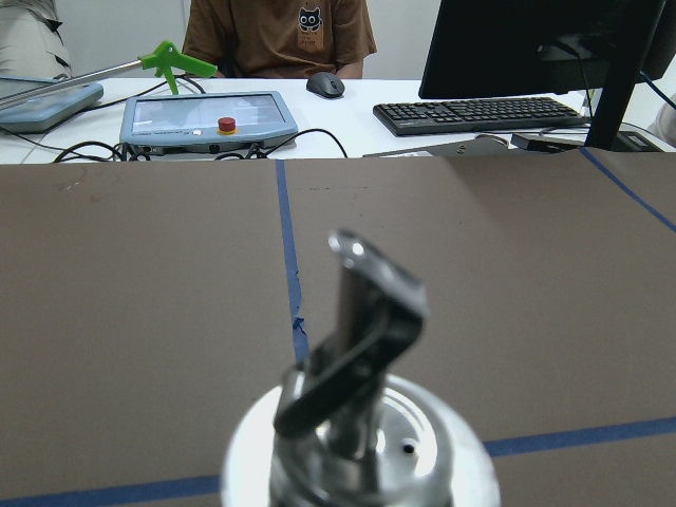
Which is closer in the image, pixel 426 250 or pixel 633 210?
pixel 426 250

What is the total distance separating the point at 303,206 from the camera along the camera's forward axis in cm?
50.0

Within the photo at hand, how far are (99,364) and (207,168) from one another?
11.55 inches

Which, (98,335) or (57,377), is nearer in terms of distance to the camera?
(57,377)

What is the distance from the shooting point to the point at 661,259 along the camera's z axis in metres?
0.458

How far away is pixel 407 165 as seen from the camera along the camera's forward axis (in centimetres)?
59.6

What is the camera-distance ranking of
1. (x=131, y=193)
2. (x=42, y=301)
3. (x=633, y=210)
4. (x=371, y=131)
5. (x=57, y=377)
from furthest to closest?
(x=371, y=131), (x=633, y=210), (x=131, y=193), (x=42, y=301), (x=57, y=377)

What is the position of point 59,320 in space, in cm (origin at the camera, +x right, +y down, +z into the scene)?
(-20.0, 4.9, 34.8)

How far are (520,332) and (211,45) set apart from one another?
1.341 m

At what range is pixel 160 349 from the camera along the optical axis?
1.087 ft

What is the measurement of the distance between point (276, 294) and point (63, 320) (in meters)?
0.152

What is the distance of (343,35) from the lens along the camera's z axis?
4.623 feet

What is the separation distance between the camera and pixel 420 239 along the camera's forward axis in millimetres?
463

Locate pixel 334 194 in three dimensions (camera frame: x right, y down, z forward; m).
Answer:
(-0.005, -0.061, 0.525)

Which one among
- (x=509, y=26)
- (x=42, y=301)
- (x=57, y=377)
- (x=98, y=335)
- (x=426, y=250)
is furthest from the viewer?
(x=509, y=26)

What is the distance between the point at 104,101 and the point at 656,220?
3.251 feet

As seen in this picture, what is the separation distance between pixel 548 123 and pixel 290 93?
0.564m

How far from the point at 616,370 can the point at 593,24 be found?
0.585m

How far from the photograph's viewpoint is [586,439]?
0.292 m

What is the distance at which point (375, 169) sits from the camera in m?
0.580

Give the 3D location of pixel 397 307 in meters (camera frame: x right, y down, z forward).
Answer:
(0.021, 0.020, 0.173)

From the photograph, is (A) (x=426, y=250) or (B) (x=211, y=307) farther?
(A) (x=426, y=250)

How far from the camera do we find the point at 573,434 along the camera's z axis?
0.295m
